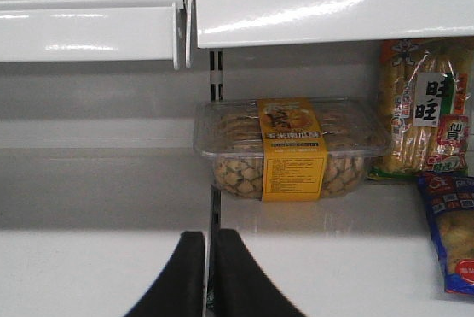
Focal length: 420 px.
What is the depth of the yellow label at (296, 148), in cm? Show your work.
Actual size ≈ 7.0 cm
Edge pixels: (264, 151), (325, 147)
Size in the image = √((325 - 264)² + (151 - 147)²) = 61 px
Depth = focal length × actual size / size in the image = 420 × 7.0 / 61 = 48.2 cm
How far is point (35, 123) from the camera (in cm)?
67.8
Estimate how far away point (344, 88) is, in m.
0.61
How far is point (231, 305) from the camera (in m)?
0.08
